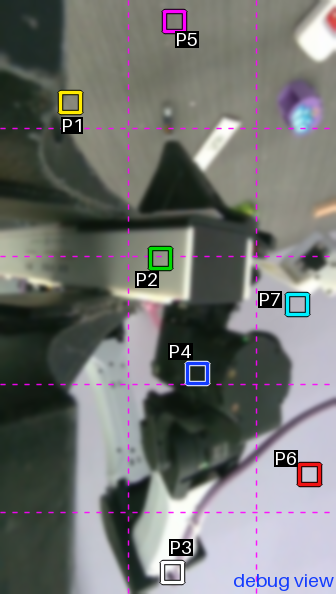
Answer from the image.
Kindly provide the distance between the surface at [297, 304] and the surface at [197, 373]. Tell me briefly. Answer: roughly 66.7 cm
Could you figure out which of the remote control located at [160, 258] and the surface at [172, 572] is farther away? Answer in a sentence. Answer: I'd go with the surface at [172, 572].
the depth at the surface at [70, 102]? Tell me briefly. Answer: About 35.8 cm from the camera.
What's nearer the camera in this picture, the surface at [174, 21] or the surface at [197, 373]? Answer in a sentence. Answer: The surface at [197, 373] is nearer the lens.
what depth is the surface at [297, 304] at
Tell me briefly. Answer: Close to 87.3 cm.
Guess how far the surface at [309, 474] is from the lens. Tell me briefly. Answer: About 77.0 cm.
